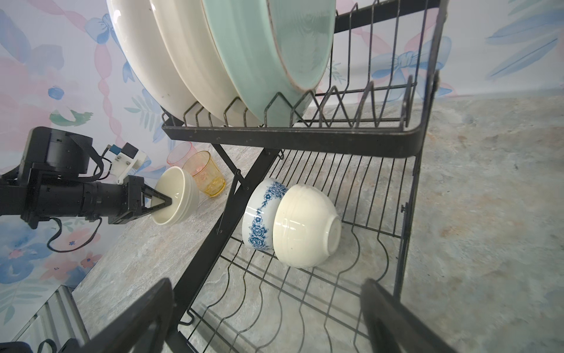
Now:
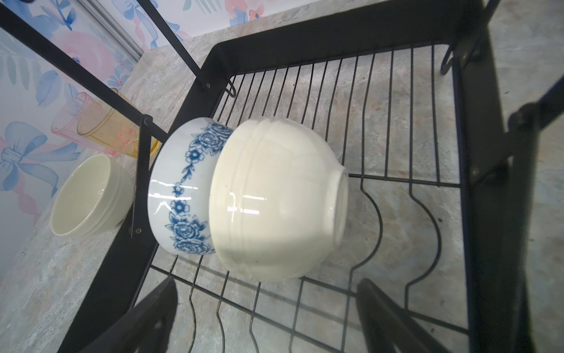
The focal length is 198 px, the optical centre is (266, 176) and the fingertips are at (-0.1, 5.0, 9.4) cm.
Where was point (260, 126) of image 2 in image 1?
[301, 189]
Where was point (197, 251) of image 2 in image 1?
[258, 245]
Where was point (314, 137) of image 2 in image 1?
[325, 198]
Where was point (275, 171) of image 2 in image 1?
[305, 211]
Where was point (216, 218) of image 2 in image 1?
[276, 228]
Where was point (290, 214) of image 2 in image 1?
[308, 230]
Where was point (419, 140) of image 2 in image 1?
[393, 210]
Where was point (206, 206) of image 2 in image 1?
[271, 221]
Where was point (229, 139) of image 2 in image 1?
[286, 193]
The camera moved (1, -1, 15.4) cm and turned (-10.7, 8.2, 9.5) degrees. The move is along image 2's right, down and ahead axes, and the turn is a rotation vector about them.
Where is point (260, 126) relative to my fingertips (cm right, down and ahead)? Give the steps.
In image 1: (301, 189)
Lens distortion: small, but non-square pixels can throw off triangulation
Depth by eye: about 12.3 cm
Right of the camera: about -0.4 cm
Down from the camera: about -2.9 cm
Offset = (right, down, depth) - fingertips = (-0.4, -2.9, 12.3) - (-0.1, 5.0, 9.4) = (-0.3, -7.9, 2.9) cm
Between the fingers? no
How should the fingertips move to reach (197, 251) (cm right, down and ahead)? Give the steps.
In image 1: (258, 245)
Lens distortion: small
With the camera's turn undone = (258, 245) rotated by (10.7, -8.2, -9.5) degrees = (239, 209)
Disparity in x = 239 - 197 = 42 px
Pixels from centre = 239 - 266 = -27 px
Depth = (focal length * move right - pixels from centre * move ahead) / disparity = (198 * 1 - (-27) * 15.4) / 42 = (198 - (-415.8)) / 42 = 613.8 / 42 = 14.6 cm
Right of the camera: about -5.1 cm
Down from the camera: about 5.2 cm
Offset = (right, down, depth) - fingertips = (-5.1, 5.2, 14.6) - (-0.1, 5.0, 9.4) = (-5.0, 0.2, 5.2) cm
Between the fingers? no
